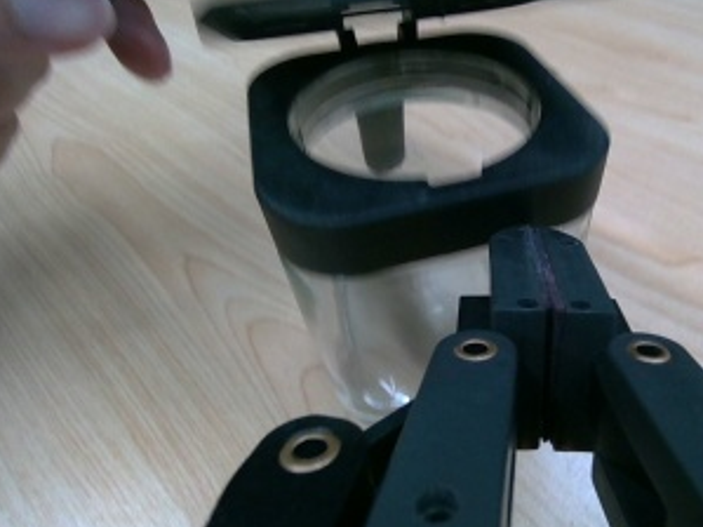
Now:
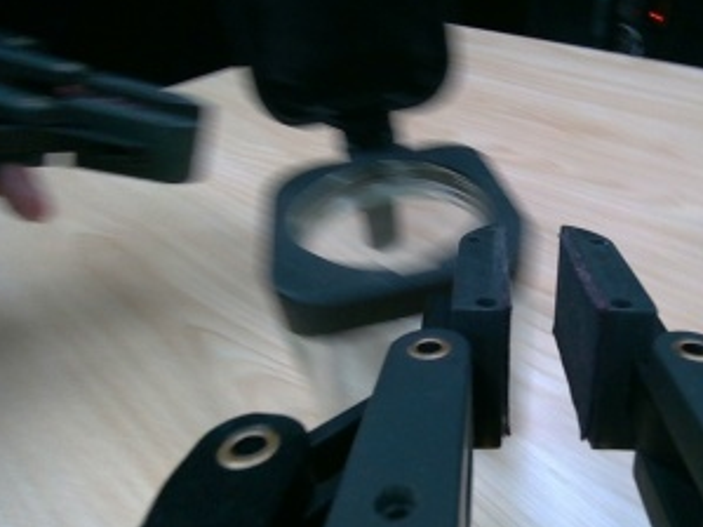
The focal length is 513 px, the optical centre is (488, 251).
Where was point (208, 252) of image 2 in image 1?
[206, 170]
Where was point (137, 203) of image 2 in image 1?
[126, 109]
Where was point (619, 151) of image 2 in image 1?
[682, 79]
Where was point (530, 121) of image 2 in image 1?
[577, 38]
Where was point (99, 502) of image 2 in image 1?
[75, 462]
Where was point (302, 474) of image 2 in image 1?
on the gripper
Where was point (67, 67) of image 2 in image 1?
out of view
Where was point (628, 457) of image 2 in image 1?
out of view
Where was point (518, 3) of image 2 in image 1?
out of view
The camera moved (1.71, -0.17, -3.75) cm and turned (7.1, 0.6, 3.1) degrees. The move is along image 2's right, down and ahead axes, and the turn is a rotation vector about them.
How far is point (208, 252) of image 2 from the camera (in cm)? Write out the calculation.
In image 1: (206, 170)
Lens distortion: small
With the camera's turn undone = (206, 170) rotated by (-7.1, -0.6, -3.1) degrees = (200, 249)
Parallax in x = 200 − 208 = -8 px, too small to triangulate
Depth by eye ≈ 27.5 cm
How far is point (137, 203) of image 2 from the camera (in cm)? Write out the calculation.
In image 1: (126, 109)
Lens distortion: small
With the camera's turn undone = (126, 109) rotated by (-7.1, -0.6, -3.1) degrees = (121, 194)
Parallax in x = 121 − 137 = -16 px
Pixels from centre = 121 − 488 = -367 px
Depth = (focal length × move right − pixels from centre × move ahead) ÷ parallax = (513 × 1.71 − (-367) × (-3.75)) ÷ (-16) = (877.23 − 1376.25) ÷ (-16) = -499.02 ÷ (-16) = 31.2 cm
